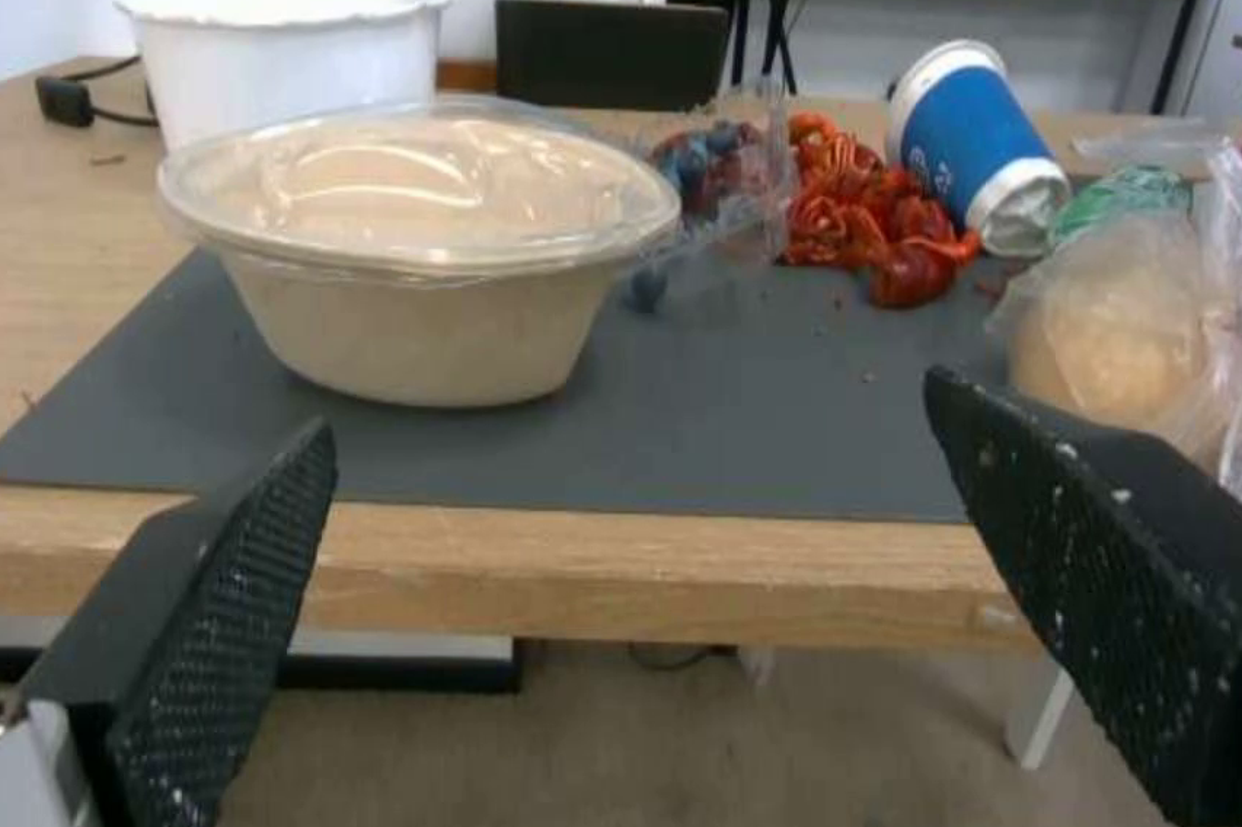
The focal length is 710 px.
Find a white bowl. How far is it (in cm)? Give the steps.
Position in the image: (243, 51)
Edges: (146, 68), (442, 9)
Size in pixels = sqrt((442 - 146)^2 + (68 - 9)^2) = 302 px
True size: about 19.4 cm
Distance = focal length * true size / size in pixels = 710 * 19.4 / 302 = 45.6 cm
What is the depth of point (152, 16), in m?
0.430
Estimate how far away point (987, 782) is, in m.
1.082
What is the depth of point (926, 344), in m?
0.360
